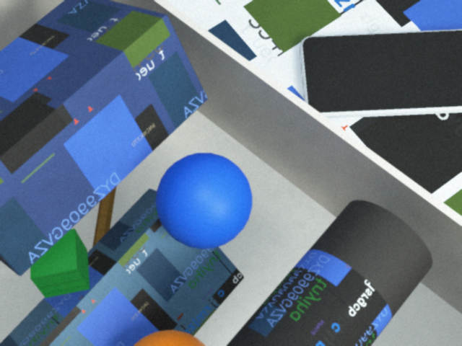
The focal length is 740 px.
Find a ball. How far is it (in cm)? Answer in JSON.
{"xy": [203, 200], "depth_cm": 40.9}
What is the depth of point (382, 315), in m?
0.399
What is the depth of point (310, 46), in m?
0.590
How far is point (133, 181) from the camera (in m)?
0.553
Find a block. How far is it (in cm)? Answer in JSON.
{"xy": [62, 267], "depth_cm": 41.9}
